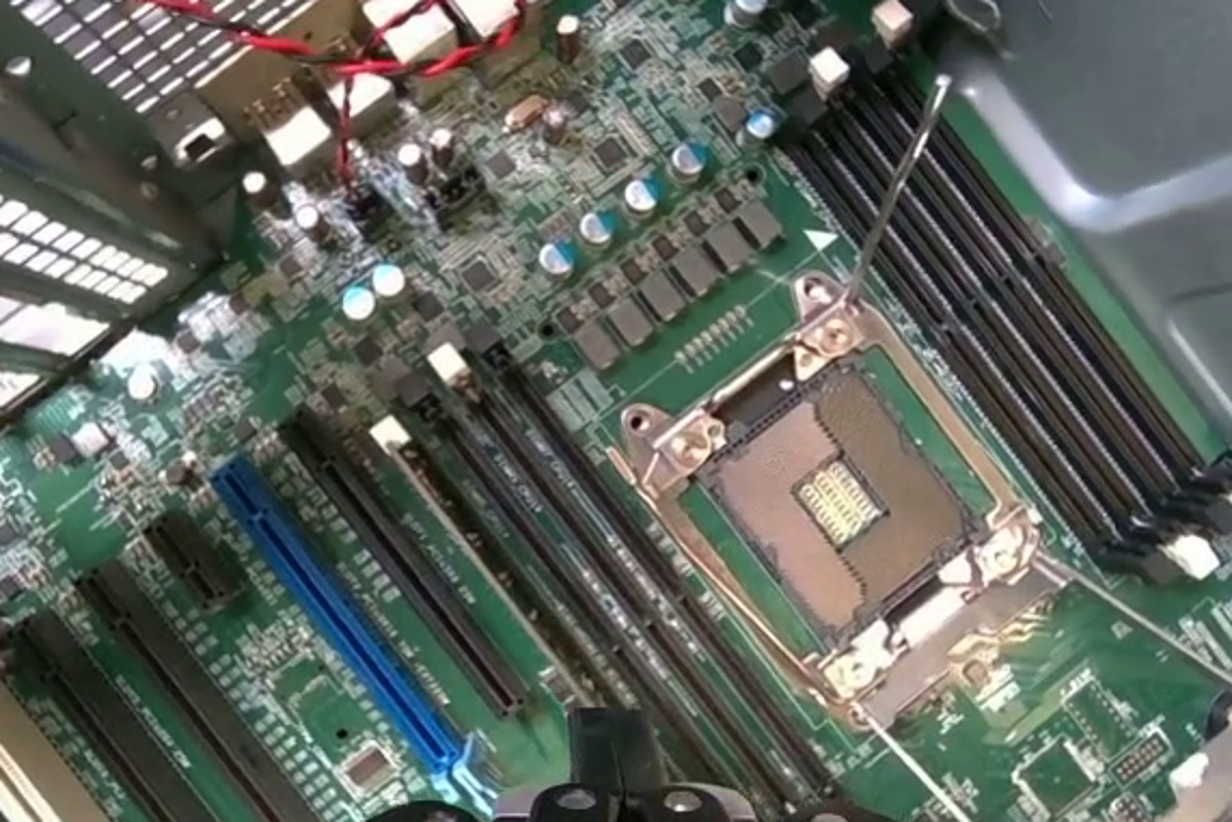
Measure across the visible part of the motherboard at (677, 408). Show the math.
Real size ≈ 29.9 cm
Edges: (29, 412), (1194, 405)
Apparent size = √((1194 - 29)² + (412 - 405)²) = 1165 px
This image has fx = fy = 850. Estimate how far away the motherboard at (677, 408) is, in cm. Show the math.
Distance from the camera = focal length · real size / apparent size = 850 · 29.9 / 1165 = 21.8 cm
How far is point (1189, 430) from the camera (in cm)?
21.8
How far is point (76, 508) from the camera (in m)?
0.211
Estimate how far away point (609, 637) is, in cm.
21.1
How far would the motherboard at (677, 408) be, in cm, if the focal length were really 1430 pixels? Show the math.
Distance from the camera = focal length · real size / apparent size = 1430 · 29.9 / 1165 = 36.7 cm
